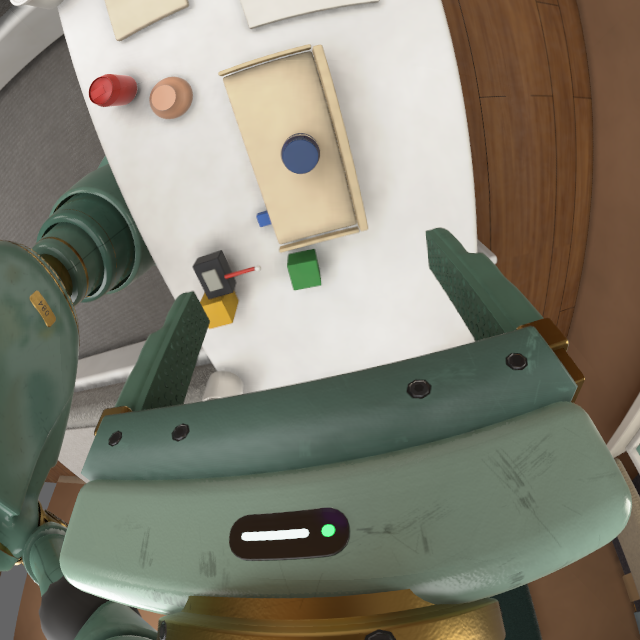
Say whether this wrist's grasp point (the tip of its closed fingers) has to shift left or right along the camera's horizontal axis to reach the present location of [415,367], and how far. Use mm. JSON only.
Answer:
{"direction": "right", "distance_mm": 24}

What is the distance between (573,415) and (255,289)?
0.607m

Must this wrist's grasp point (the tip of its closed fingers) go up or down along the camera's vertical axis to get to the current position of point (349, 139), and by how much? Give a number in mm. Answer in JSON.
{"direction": "up", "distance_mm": 265}

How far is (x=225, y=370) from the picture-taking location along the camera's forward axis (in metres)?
0.743

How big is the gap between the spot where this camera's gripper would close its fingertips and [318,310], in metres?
0.507

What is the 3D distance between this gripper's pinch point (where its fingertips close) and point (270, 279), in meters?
0.472

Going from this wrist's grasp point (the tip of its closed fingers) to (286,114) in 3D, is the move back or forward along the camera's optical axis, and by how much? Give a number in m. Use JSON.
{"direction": "forward", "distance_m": 0.251}

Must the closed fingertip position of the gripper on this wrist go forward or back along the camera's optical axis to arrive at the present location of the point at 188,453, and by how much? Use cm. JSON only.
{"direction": "back", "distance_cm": 9.2}

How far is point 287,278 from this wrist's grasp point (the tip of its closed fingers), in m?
0.468

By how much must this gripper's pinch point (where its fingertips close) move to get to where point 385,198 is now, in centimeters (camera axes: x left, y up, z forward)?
(-11.6, 18.7, 37.9)

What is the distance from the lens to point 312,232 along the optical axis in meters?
0.512

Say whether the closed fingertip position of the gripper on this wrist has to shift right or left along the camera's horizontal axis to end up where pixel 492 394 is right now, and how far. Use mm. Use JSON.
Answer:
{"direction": "right", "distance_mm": 36}

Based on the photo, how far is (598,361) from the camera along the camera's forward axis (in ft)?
4.693

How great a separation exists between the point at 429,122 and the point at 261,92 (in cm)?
26.9

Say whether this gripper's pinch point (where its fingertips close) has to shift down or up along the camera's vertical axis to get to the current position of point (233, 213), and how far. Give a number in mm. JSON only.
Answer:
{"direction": "up", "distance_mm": 162}

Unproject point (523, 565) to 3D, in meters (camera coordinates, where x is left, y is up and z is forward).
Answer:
(-0.027, -0.033, 0.030)

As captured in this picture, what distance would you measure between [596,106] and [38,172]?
2522mm

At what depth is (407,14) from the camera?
0.342 meters

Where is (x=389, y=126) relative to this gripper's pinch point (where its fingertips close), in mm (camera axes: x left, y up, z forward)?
(-115, 288, 306)

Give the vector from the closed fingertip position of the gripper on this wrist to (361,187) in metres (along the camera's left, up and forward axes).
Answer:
(-0.073, 0.200, 0.366)
